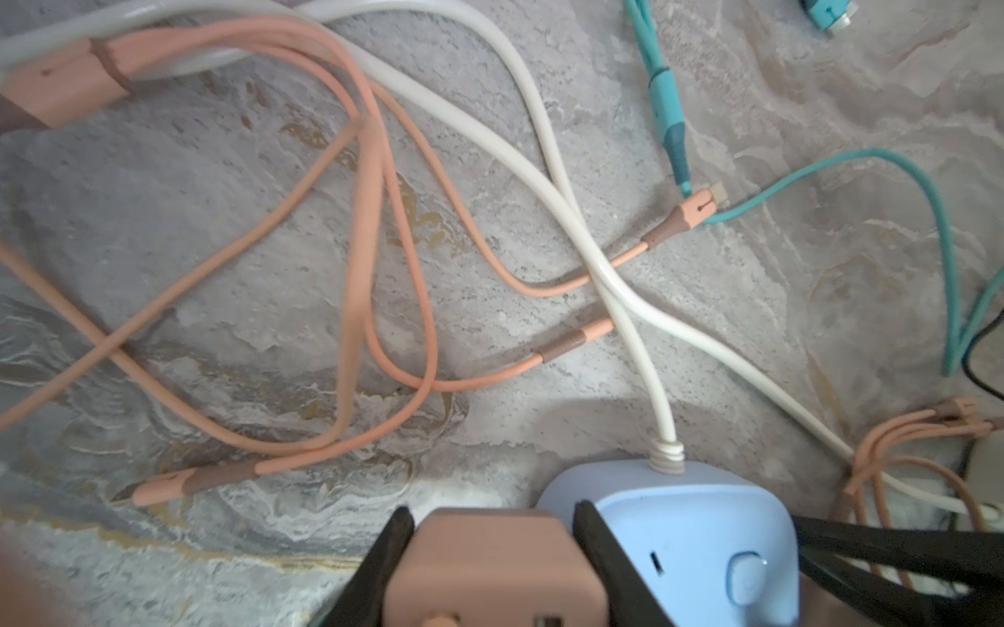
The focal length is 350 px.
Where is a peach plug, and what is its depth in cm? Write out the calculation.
Pixel: (489, 575)
Edges: (396, 568), (593, 568)
Apparent size = 593 - 396 = 197 px
Real size ≈ 3.8 cm
Distance from the camera = focal length · real size / apparent size = 350 · 3.8 / 197 = 6.8 cm
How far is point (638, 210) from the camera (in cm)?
15.1
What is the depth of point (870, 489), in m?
0.18
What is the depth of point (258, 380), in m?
0.12
